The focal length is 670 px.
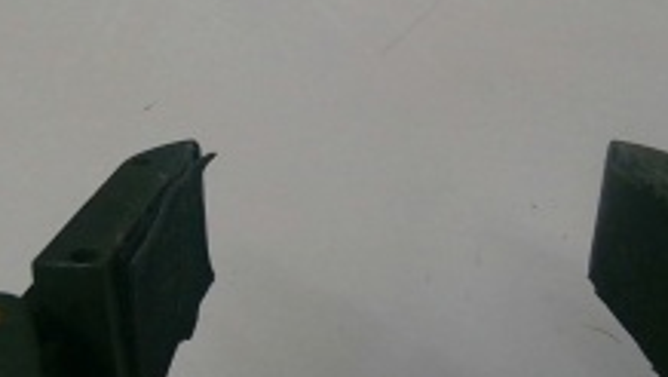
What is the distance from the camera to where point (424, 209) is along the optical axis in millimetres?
174

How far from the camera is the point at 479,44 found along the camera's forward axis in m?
0.222

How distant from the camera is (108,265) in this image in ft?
0.226

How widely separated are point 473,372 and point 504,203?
0.048 meters

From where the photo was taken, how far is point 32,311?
70mm

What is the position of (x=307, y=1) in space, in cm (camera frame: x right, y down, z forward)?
(-1.0, -7.4, 26.3)

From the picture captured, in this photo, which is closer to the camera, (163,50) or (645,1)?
(645,1)

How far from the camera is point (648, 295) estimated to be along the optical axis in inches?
3.44

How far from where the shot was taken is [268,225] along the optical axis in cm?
17.9

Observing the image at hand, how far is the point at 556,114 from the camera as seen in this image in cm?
19.1

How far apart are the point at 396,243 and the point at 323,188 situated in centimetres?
3.0

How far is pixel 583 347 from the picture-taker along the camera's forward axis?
138 mm

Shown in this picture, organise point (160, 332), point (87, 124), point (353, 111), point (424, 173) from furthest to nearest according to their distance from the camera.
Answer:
point (87, 124) > point (353, 111) > point (424, 173) > point (160, 332)

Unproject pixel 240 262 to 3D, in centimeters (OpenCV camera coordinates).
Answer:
(-2.4, 1.9, 17.2)

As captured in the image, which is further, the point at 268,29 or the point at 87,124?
the point at 268,29

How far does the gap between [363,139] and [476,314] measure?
6.9 centimetres

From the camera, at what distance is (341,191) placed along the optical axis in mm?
184

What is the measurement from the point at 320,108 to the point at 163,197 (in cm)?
13.1

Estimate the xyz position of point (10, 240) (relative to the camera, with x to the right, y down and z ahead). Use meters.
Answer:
(-0.093, 0.015, 0.193)

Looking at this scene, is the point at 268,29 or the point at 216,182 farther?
the point at 268,29

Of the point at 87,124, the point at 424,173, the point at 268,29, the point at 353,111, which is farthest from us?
the point at 268,29

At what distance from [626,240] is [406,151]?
10.2 cm

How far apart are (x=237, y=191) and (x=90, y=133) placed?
0.217 ft
